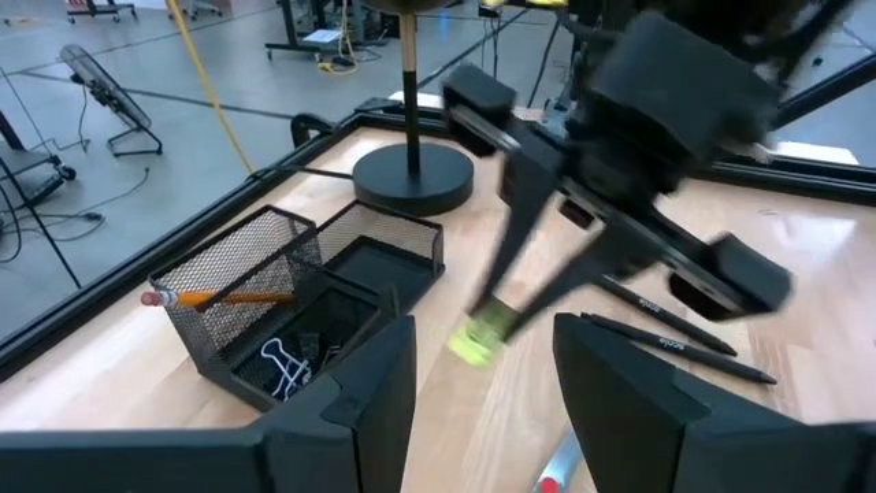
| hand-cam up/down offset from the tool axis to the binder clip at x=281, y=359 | down by 130 millimetres |
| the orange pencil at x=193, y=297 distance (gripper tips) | 218 millimetres |
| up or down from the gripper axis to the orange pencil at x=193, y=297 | down |
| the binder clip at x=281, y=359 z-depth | 324 millimetres |
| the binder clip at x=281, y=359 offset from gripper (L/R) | left by 128 millimetres |
